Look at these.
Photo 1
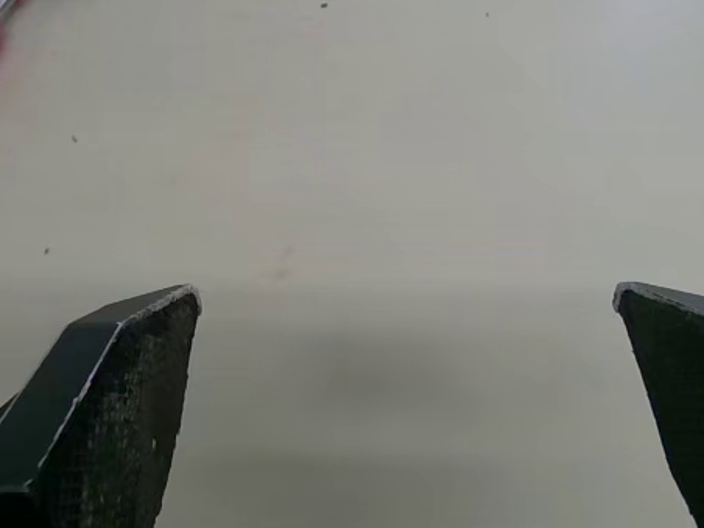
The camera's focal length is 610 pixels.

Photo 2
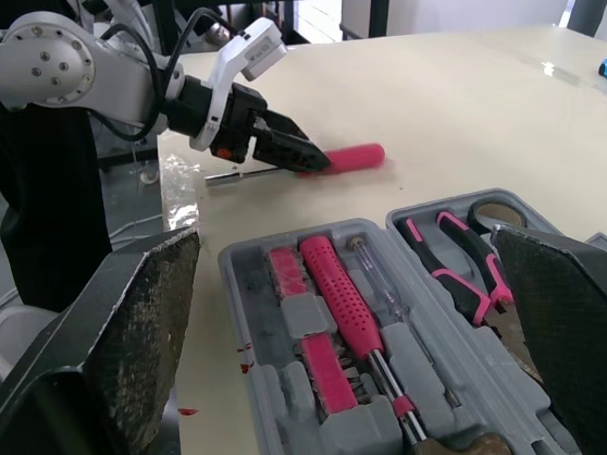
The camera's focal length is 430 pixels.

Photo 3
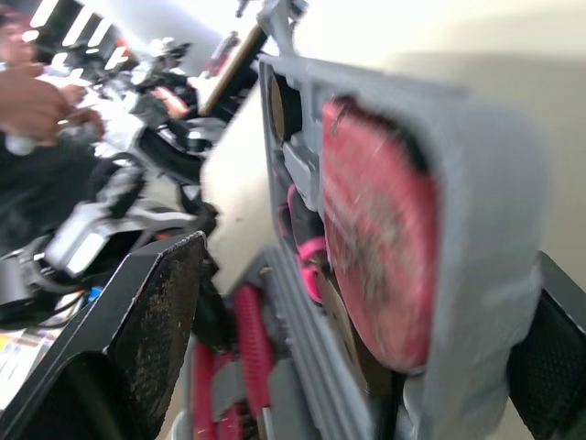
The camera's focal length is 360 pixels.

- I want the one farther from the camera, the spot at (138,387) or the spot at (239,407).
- the spot at (239,407)
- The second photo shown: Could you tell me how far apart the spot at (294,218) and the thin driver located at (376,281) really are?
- 10 cm
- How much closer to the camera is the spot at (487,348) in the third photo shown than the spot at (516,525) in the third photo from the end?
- 8 cm
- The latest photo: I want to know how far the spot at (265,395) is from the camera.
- 18 cm
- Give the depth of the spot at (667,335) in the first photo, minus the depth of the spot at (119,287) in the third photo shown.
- 2 cm
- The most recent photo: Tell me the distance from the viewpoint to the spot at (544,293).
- 6 cm
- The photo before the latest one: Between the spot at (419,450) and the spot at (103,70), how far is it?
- 31 cm
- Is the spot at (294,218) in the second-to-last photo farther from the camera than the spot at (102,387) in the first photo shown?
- yes
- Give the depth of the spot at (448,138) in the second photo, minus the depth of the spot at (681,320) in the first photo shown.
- 38 cm
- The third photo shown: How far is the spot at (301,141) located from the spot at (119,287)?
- 12 cm
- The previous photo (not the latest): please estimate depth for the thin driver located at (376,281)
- 28 cm
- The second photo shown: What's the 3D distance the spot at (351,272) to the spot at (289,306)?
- 5 cm
